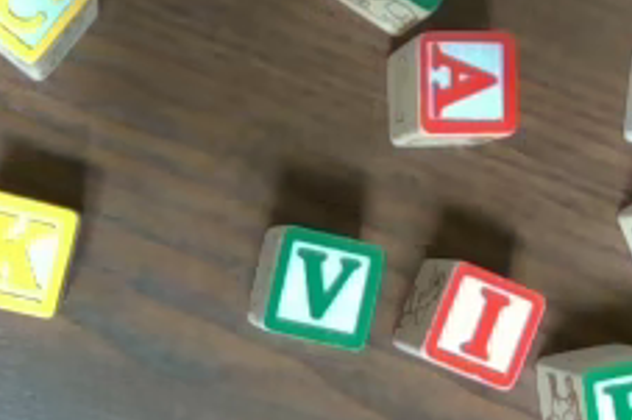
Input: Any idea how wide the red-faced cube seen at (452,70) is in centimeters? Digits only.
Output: 3.7
